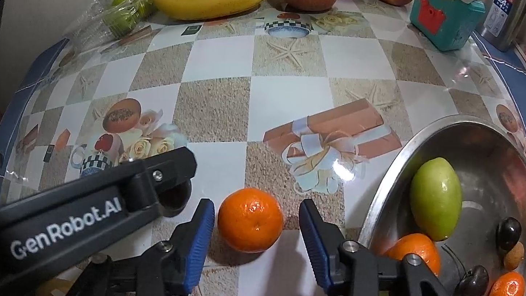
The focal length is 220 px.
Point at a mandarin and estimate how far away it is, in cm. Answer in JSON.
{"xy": [250, 219], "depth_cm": 10.9}
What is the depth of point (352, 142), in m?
0.151
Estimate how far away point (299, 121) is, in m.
0.163
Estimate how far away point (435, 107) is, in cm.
15.2
